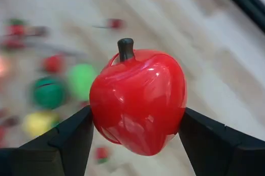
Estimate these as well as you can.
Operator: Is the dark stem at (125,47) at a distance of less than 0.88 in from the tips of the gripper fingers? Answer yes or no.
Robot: no
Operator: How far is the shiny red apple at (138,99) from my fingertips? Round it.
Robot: roughly 3 cm
